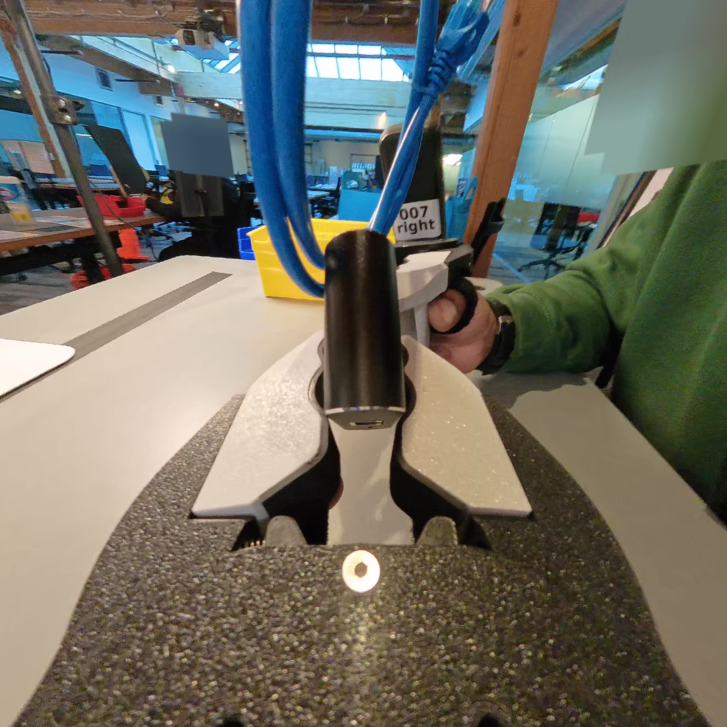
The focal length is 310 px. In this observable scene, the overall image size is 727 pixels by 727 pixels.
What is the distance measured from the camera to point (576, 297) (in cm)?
31.8

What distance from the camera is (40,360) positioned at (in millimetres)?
319

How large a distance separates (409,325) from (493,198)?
1.704 metres

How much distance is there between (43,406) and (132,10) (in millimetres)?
7202

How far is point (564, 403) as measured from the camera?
0.309 metres

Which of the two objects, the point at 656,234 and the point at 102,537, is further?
the point at 656,234

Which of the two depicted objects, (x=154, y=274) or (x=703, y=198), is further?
(x=154, y=274)

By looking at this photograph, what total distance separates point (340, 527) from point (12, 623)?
0.515 feet

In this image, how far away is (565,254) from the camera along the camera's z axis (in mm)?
4170

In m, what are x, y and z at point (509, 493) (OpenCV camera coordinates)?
(0.031, 0.028, 0.066)

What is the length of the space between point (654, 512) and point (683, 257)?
197 millimetres

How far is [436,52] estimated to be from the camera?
10.3 centimetres

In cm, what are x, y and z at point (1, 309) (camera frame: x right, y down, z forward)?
(-293.7, -43.8, 247.4)

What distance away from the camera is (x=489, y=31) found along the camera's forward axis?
345.3 cm

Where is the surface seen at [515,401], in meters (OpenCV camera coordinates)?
(0.152, 0.038, 0.306)

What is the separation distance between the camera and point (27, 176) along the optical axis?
292.6 cm

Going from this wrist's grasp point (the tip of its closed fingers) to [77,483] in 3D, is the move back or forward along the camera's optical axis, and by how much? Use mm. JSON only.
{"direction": "forward", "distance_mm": 61}

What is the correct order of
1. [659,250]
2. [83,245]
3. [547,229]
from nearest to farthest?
[659,250]
[83,245]
[547,229]

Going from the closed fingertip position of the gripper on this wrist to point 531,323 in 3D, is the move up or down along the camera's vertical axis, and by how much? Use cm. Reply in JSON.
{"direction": "up", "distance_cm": 3.0}

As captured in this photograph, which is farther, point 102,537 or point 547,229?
point 547,229

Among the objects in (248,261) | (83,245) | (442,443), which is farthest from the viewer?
(83,245)

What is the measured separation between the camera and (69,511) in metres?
0.188

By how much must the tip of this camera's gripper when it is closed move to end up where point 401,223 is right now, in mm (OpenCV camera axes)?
(33, -108, 114)

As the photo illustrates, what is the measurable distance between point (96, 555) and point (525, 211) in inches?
210.56

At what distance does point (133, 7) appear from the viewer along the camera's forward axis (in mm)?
4336

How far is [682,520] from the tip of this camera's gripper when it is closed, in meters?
0.250

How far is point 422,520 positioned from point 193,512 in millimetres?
51
